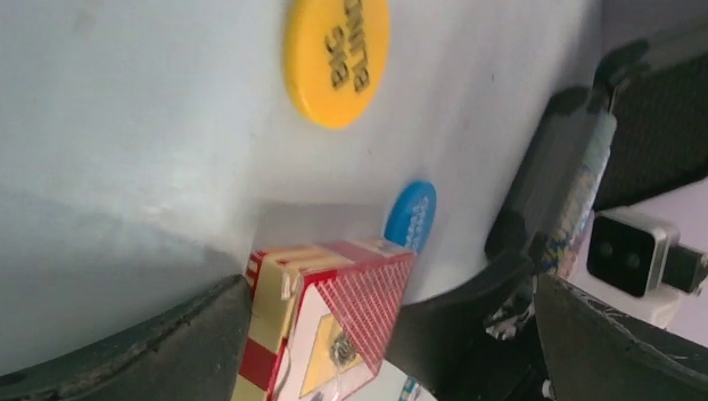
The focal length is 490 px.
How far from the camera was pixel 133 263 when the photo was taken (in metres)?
0.118

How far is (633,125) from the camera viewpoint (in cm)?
53.4

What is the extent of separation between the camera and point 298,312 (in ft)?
0.488

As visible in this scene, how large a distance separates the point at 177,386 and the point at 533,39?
13.49 inches

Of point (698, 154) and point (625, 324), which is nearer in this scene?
point (625, 324)

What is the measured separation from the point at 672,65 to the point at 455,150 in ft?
1.050

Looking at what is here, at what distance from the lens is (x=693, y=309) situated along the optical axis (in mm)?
721

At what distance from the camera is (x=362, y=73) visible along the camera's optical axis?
0.166 metres

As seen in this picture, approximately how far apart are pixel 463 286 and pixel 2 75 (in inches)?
9.43

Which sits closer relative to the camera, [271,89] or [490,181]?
[271,89]

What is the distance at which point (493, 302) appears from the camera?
0.913 feet

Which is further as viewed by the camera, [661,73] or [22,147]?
[661,73]

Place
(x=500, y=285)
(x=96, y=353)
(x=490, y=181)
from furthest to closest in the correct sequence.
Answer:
(x=490, y=181)
(x=500, y=285)
(x=96, y=353)

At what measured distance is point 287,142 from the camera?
0.152 m

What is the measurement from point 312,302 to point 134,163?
0.068 m

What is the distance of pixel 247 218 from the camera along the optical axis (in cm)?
14.7

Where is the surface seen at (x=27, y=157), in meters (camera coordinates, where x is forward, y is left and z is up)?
(0.092, 0.058, 0.007)

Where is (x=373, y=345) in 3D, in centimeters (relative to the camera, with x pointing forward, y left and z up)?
(21.2, -0.9, -6.4)

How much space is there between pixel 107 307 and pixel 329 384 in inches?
3.73

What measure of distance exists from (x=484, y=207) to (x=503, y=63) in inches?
4.84

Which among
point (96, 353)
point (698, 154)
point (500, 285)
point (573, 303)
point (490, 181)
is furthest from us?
point (698, 154)

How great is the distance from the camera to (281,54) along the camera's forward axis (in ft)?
0.453

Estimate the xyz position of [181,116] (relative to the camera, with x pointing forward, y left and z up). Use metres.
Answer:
(0.117, 0.039, 0.019)
